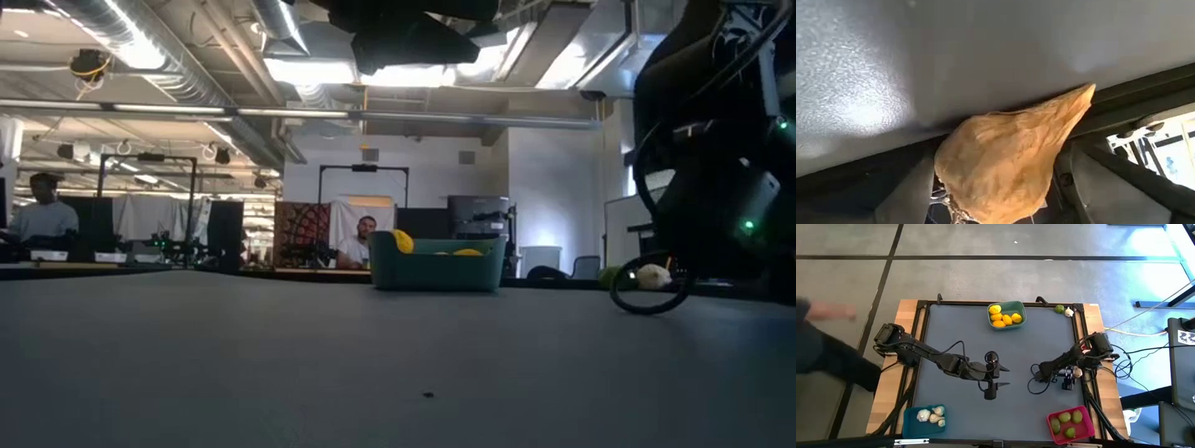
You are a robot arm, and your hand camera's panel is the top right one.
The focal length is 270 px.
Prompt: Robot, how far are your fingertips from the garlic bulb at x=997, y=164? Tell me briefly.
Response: Looks like 12 mm.

